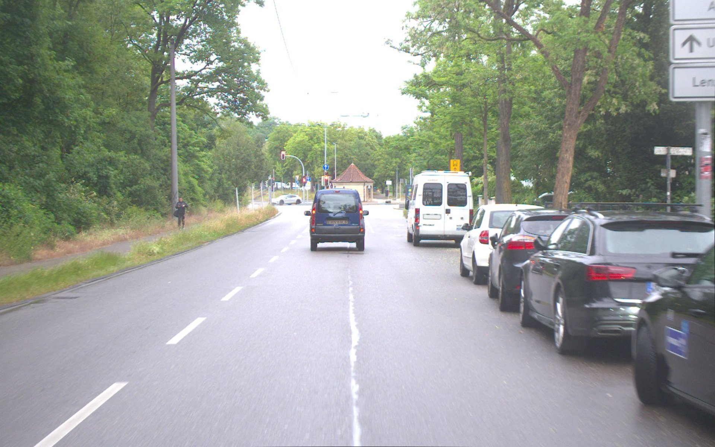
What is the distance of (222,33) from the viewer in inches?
2926

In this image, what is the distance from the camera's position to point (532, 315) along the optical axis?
51.1 feet

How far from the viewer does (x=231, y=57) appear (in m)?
76.3

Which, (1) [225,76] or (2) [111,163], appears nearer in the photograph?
(2) [111,163]

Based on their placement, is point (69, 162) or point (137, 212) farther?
point (137, 212)

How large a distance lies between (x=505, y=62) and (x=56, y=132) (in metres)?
16.2

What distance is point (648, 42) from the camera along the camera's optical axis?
37.9 metres

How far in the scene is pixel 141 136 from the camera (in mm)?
76034

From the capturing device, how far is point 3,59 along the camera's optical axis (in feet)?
142

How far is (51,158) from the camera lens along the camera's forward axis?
55.2 meters

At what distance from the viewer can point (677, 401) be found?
9.40m

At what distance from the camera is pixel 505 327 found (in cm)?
1546

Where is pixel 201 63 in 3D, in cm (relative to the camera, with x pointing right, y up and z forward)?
(-946, 948, 7846)

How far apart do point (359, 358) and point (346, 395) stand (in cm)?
233

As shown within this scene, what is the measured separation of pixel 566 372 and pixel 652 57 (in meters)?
22.5

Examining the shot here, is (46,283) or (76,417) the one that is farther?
(46,283)

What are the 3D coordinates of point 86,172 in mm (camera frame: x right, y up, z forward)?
(-13060, 2238, 61941)

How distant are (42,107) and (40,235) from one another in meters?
8.88

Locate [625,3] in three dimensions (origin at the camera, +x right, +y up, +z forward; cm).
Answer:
(705, 556, 3322)

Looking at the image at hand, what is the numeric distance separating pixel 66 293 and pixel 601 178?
31487 millimetres

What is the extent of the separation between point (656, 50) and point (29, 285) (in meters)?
23.6

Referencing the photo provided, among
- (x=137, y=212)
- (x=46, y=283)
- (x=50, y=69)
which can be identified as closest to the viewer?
(x=46, y=283)

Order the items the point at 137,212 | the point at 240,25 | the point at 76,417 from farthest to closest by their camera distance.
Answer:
the point at 240,25 > the point at 137,212 > the point at 76,417
